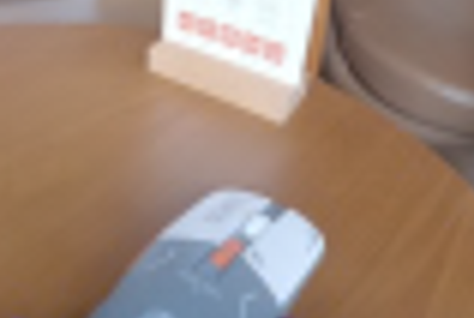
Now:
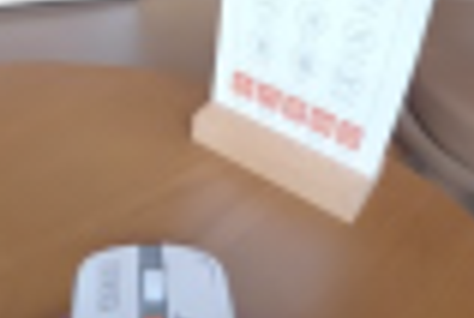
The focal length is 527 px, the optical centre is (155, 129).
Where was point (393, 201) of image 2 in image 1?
[319, 109]
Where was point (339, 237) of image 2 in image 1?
[272, 135]
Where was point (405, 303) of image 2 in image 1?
[331, 179]
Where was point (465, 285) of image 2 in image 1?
[384, 168]
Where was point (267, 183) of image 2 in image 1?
[211, 98]
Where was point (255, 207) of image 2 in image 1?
[201, 115]
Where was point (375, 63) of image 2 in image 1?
out of view
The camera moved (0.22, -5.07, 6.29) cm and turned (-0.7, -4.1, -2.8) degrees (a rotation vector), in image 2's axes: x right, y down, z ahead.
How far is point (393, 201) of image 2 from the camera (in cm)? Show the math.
In image 1: (319, 109)
Lens distortion: too large to triangulate
Depth ~ 26.9 cm
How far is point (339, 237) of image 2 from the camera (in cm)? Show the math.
In image 1: (272, 135)
Lens distortion: too large to triangulate
Depth ~ 25.0 cm
